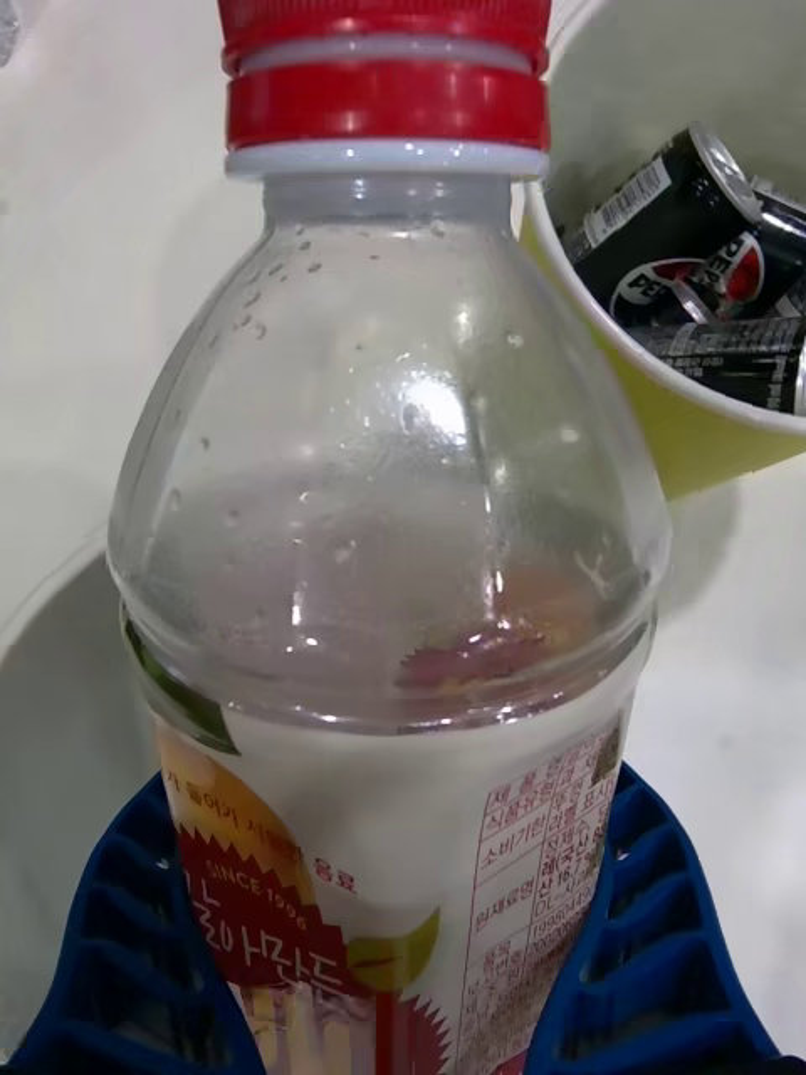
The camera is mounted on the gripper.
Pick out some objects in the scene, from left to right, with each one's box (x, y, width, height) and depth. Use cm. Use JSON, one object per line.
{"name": "yellow bucket", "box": [522, 0, 284, 499], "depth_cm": 28.3}
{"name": "black soda can", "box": [564, 123, 197, 205], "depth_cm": 27.5}
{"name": "black soda can", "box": [631, 317, 175, 100], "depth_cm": 26.3}
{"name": "black soda can", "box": [652, 212, 154, 112], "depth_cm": 32.7}

